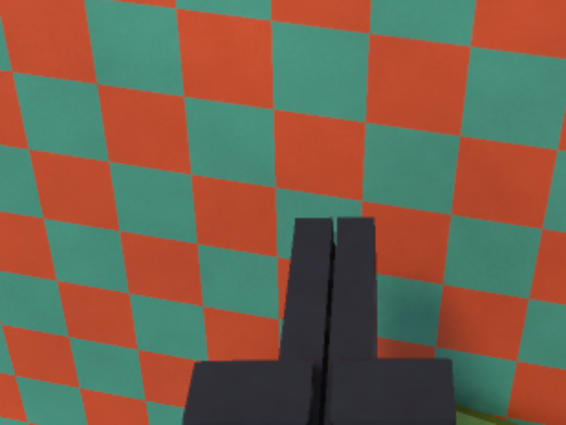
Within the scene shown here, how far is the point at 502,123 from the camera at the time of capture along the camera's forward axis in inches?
5.58

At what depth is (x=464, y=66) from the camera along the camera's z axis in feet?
0.452

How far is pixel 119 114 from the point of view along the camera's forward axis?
0.166 m

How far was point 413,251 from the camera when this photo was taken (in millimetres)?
164

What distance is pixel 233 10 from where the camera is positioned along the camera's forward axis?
14.5 cm

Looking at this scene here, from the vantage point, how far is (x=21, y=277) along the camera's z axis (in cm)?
20.2

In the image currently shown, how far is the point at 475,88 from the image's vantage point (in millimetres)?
139
